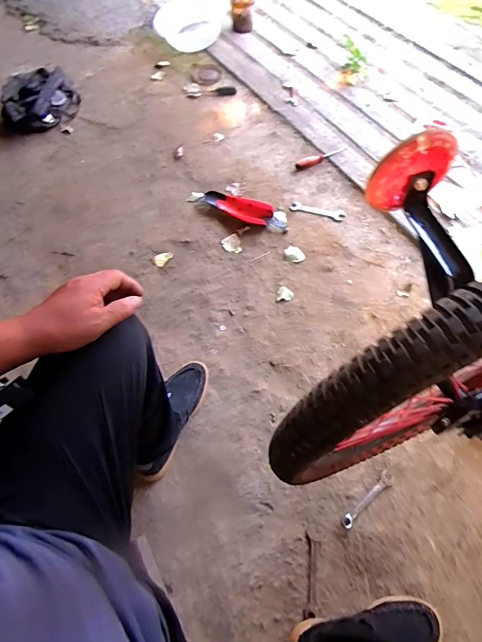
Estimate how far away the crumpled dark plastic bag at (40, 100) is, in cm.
144.5
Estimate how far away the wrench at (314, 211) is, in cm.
123.5
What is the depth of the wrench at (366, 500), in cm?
78.4
